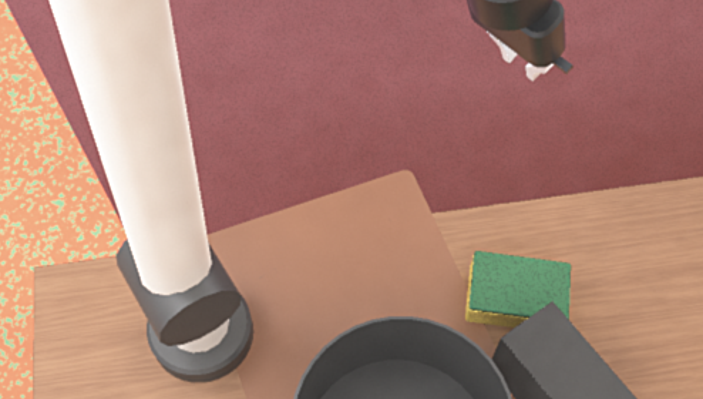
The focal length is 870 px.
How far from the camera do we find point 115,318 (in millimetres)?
933

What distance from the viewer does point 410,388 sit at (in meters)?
0.89

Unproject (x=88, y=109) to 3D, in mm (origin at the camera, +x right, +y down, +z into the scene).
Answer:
(-161, -55, 544)

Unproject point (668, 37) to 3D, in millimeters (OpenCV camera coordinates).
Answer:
(471, -240, 1296)

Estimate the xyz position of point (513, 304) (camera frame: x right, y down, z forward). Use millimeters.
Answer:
(167, 108, 896)

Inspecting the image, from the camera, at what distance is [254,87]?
1255 millimetres

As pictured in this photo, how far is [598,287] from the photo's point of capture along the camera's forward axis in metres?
0.95

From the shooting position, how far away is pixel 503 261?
92.0 cm

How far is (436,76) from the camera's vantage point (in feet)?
4.25

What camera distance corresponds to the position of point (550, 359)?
81.8 centimetres

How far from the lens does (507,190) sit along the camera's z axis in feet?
5.40

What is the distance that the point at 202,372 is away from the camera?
870 mm
